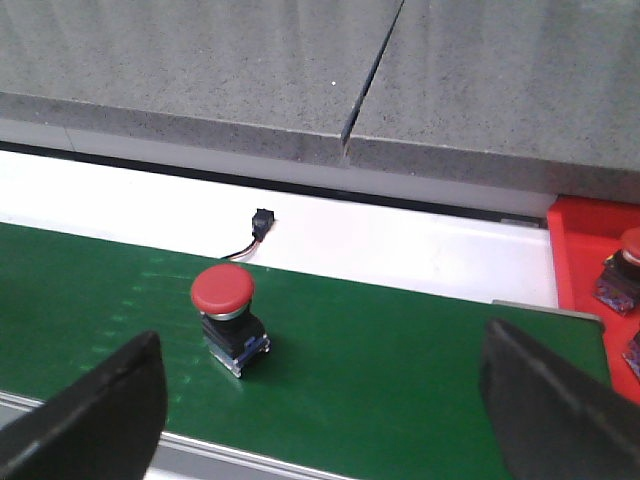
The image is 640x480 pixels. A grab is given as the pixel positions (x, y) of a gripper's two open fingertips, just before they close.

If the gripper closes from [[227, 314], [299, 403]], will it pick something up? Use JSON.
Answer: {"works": false, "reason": "finger_hits_object"}

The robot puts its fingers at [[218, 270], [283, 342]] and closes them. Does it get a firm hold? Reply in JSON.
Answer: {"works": true}

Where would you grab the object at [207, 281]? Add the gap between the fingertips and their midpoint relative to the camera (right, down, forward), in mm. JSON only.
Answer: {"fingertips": [[181, 328], [274, 302]], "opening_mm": 59, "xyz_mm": [-56, 55, 312]}

